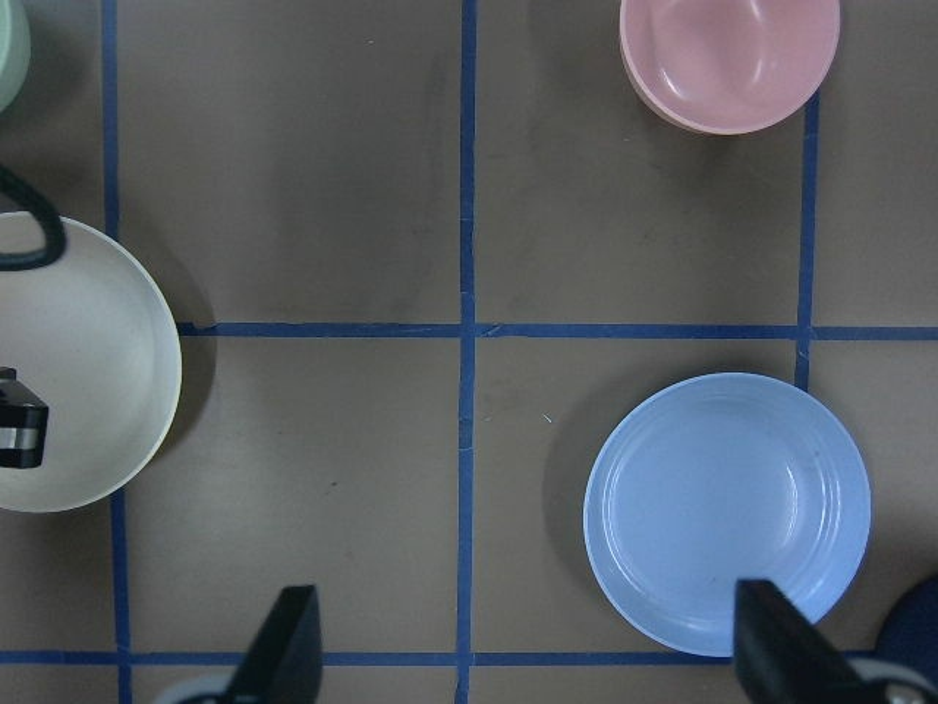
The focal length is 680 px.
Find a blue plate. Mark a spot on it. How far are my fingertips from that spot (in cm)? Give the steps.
Where the fingertips would meet: at (522, 597), depth ~ 16.0 cm
Blue plate: at (730, 477), depth ~ 48.7 cm
Ahead = object depth - fingertip depth = 48.7 - 16.0 = 32.7 cm
Right of the fingertips ~ 17.3 cm
Down from the fingertips ~ 3.2 cm
Total distance = sqrt(ahead**2 + right**2 + down**2) = sqrt(32.7**2 + 17.3**2 + 3.2**2) = 37.1 cm
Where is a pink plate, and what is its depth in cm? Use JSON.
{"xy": [721, 66], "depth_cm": 46.2}
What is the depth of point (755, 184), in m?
0.474
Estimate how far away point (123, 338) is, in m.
0.466
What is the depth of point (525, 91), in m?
0.467
